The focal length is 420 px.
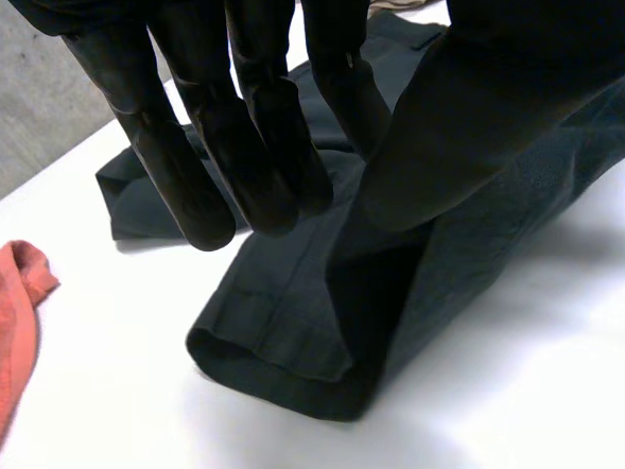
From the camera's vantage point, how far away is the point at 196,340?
276mm

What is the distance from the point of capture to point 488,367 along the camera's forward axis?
0.217 metres

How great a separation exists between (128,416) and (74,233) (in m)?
0.279

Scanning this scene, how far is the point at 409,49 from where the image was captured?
47.6 centimetres

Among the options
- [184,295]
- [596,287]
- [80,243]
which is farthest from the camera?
[80,243]

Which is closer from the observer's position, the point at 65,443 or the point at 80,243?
the point at 65,443

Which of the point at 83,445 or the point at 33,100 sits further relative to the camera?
the point at 33,100

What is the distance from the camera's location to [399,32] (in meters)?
0.515

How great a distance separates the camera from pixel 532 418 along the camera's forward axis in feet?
0.634

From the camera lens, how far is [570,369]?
20.4 centimetres

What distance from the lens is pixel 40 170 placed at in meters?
0.717

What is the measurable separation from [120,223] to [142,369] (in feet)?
0.503

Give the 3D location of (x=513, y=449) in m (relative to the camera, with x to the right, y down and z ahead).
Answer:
(0.092, 0.099, 0.187)

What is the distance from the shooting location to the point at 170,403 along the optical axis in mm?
257

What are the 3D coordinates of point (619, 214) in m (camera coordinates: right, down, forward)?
(0.194, -0.012, 0.258)

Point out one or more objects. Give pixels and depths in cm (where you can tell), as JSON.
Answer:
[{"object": "leg hem", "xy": [288, 346]}, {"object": "orange cloth", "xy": [5, 335], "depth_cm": 33.6}]

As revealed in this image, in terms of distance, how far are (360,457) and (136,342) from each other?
18.7 cm

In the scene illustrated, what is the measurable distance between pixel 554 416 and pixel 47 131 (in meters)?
0.816
